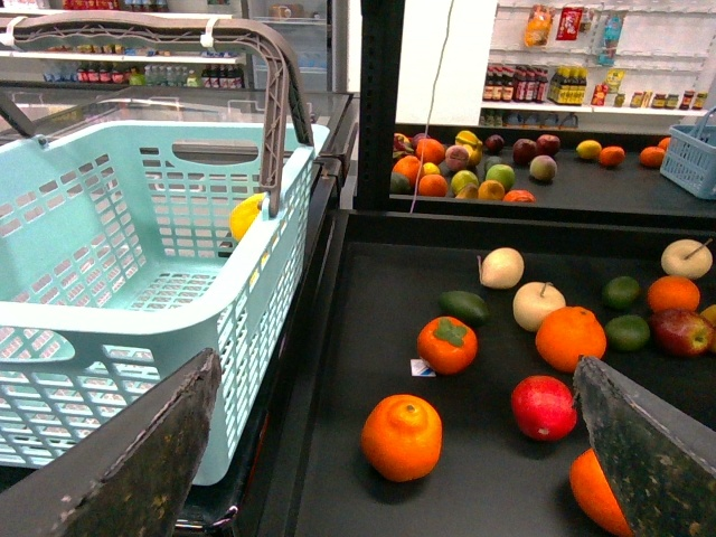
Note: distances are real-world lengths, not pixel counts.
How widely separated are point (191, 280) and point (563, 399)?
1.597 ft

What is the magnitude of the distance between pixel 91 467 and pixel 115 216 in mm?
535

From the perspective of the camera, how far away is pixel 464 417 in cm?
58.8

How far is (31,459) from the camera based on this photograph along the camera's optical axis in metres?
0.319

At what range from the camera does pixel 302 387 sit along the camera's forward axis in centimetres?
52.4

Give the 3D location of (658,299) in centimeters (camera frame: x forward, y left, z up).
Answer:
(80.1, -54.6, -4.7)

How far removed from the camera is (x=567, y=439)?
563 mm

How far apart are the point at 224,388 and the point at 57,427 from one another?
11.6 centimetres

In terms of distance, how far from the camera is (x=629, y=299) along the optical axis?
2.645 ft

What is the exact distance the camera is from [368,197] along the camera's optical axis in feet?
3.265

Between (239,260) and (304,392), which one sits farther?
(304,392)

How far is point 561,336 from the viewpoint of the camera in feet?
2.133

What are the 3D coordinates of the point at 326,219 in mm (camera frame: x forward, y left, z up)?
(813, 57, 97)

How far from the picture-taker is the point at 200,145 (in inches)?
20.75

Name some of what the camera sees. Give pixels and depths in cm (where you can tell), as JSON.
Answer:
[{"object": "teal basket", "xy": [135, 257], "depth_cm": 56.4}, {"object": "yellow fruit", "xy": [247, 216]}]

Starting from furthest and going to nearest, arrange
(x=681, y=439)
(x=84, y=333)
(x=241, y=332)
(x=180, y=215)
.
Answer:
(x=180, y=215) > (x=241, y=332) > (x=84, y=333) > (x=681, y=439)

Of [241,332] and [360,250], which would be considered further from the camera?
[360,250]

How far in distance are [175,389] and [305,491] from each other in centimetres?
46.7
